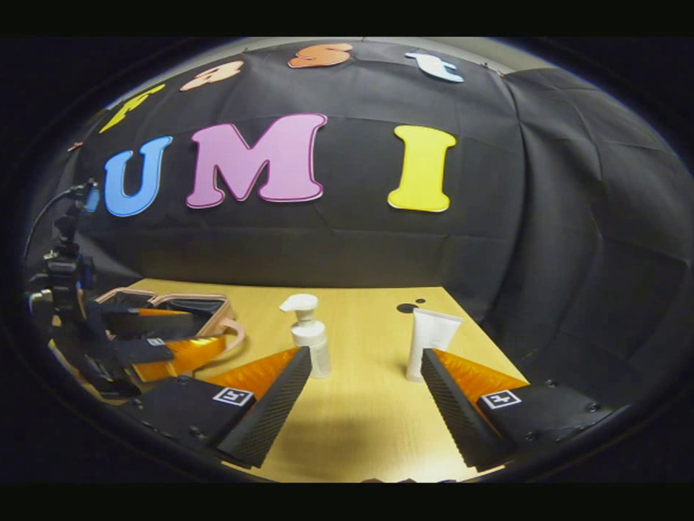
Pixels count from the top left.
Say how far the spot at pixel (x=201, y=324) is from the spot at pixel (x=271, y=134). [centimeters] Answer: 53
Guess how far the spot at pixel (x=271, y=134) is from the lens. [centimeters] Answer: 42
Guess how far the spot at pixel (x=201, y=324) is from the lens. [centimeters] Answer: 40
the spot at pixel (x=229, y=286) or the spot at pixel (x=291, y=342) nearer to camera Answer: spot at pixel (x=291, y=342)
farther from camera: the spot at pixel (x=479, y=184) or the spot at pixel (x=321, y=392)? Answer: spot at pixel (x=479, y=184)
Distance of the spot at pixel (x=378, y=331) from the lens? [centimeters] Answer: 42
